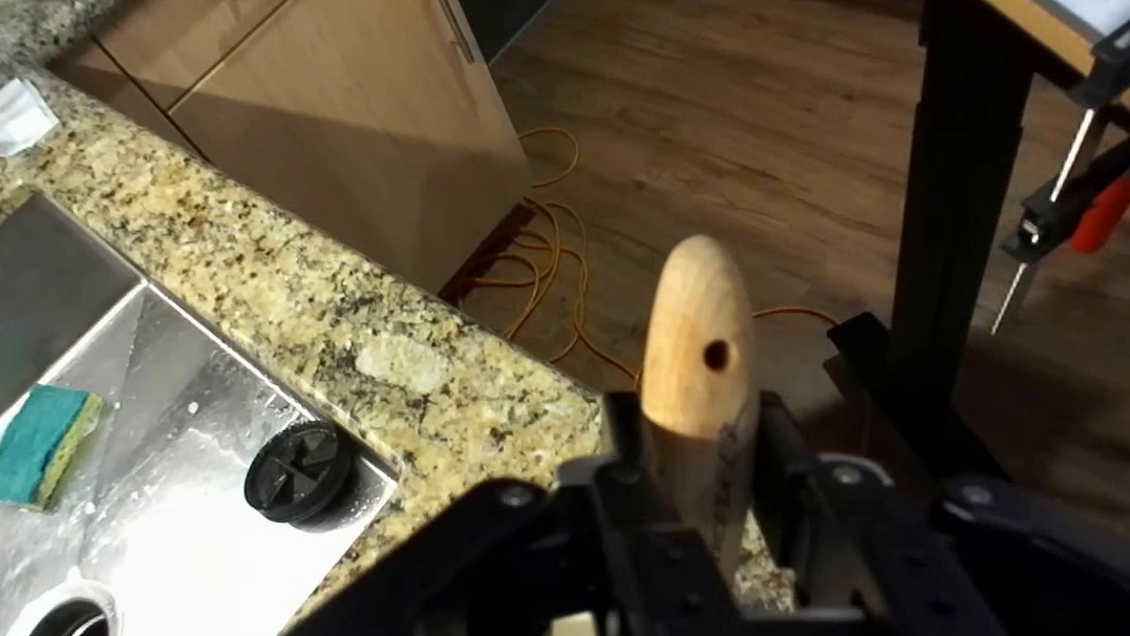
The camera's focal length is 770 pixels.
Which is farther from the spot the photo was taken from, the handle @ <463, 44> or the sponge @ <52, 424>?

the handle

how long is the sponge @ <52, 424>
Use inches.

4.4 inches

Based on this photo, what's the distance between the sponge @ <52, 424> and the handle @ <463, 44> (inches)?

33.9 inches

